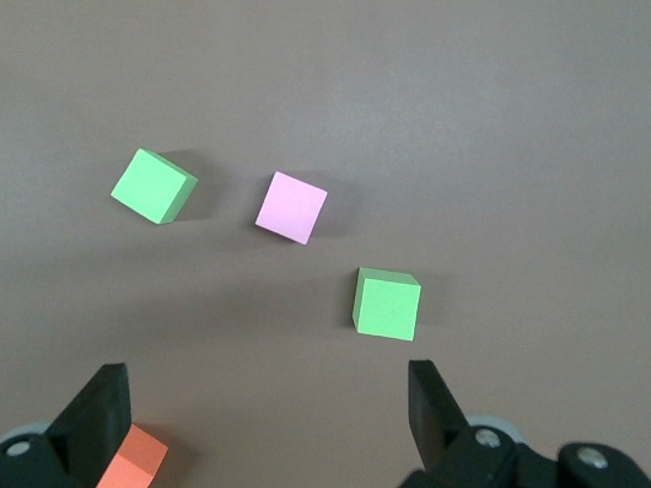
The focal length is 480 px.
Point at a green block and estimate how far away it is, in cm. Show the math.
Pixel: (155, 187)
Edge pixels: (138, 213), (169, 163)
Size in the image = sqrt((169 - 138)^2 + (213 - 163)^2) = 59 px
Real size ≈ 6.2 cm
Depth = focal length * real size / size in the image = 480 * 6.2 / 59 = 50.4 cm
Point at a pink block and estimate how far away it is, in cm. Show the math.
Pixel: (289, 214)
Edge pixels: (280, 233), (302, 181)
Size in the image = sqrt((302 - 280)^2 + (233 - 181)^2) = 56 px
Real size ≈ 5.9 cm
Depth = focal length * real size / size in the image = 480 * 5.9 / 56 = 50.6 cm
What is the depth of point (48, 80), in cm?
56.0
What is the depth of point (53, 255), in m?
0.567
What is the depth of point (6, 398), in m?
0.575
